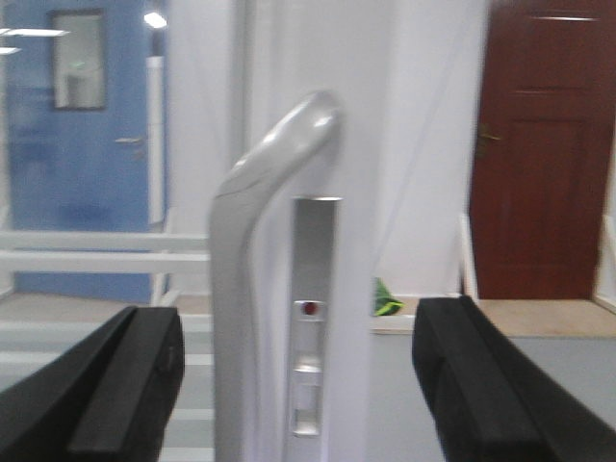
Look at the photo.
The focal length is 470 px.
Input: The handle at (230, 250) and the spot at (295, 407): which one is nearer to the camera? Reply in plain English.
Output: Of the handle at (230, 250) and the spot at (295, 407), the camera is closer to the handle at (230, 250).
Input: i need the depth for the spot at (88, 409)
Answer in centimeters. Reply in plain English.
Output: The spot at (88, 409) sits 8.3 centimeters from the camera.
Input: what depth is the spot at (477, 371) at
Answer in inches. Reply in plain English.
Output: The z-distance from the camera to the spot at (477, 371) is 3.5 inches.
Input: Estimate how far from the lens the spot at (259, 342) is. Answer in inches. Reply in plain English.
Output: The distance from the camera to the spot at (259, 342) is 11.5 inches.
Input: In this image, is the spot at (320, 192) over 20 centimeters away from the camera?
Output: Yes.
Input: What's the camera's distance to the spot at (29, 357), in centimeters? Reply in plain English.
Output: The spot at (29, 357) is at a depth of 31.3 centimeters.
